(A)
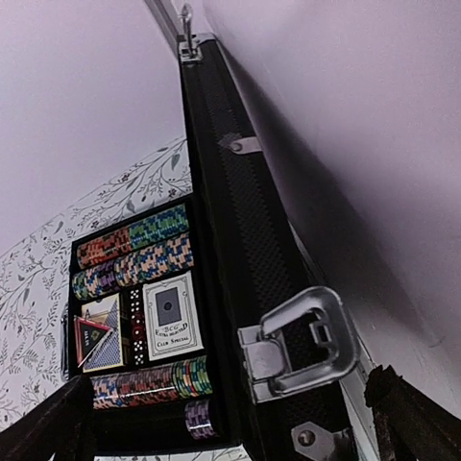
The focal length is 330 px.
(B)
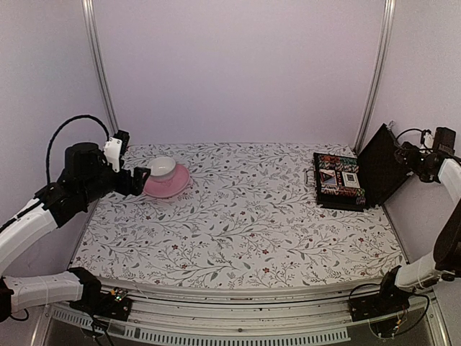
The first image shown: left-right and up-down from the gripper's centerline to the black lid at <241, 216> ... Right 0.4cm and up 3.4cm.
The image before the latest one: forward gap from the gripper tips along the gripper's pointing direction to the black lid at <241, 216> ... 6.2cm.
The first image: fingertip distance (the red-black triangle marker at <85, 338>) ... 32.8cm.
